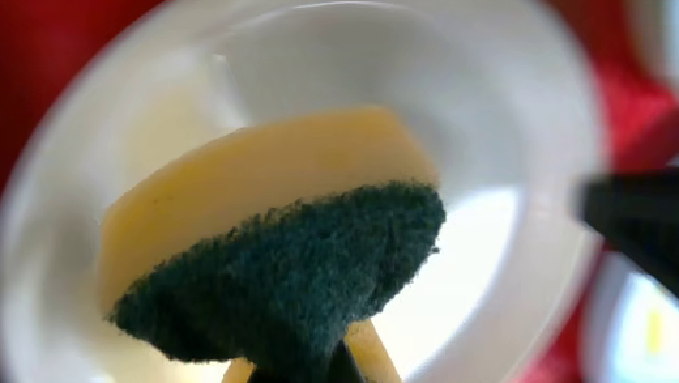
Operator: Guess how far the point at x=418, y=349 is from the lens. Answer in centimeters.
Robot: 18.0
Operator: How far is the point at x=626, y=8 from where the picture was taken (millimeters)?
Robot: 154
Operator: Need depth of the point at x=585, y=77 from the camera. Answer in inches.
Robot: 6.3
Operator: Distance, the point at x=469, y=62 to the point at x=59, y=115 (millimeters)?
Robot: 117
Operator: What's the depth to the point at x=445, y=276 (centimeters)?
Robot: 17.0
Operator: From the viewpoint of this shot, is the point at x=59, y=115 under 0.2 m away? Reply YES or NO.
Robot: YES.
